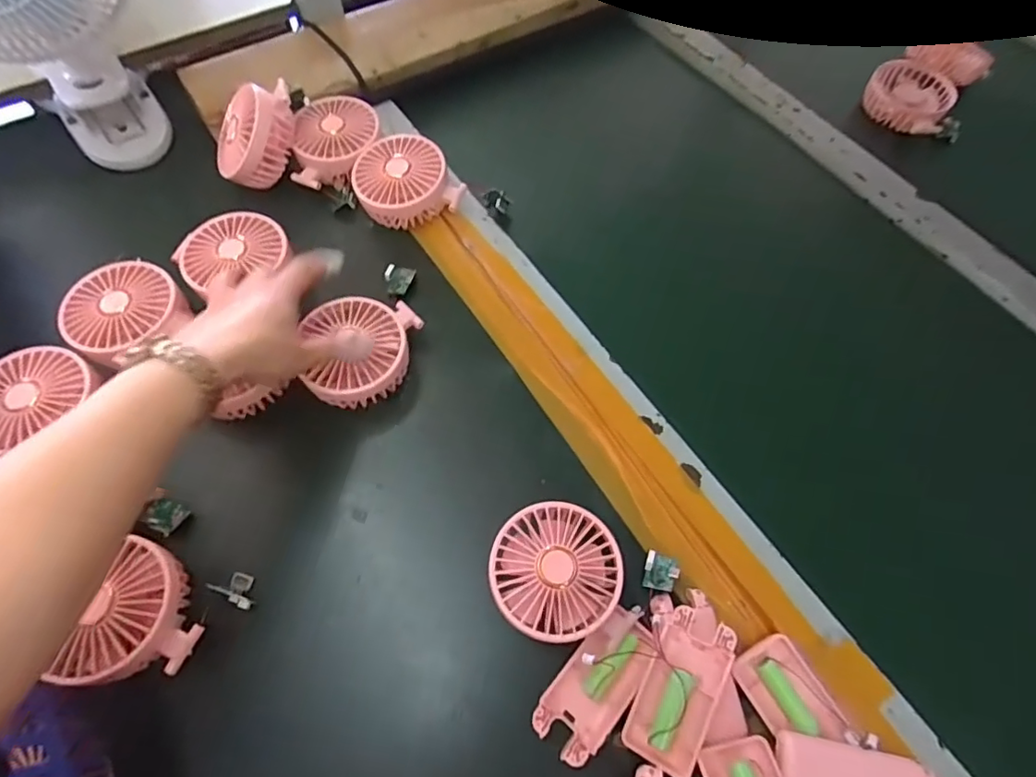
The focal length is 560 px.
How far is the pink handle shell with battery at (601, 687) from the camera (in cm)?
36.9
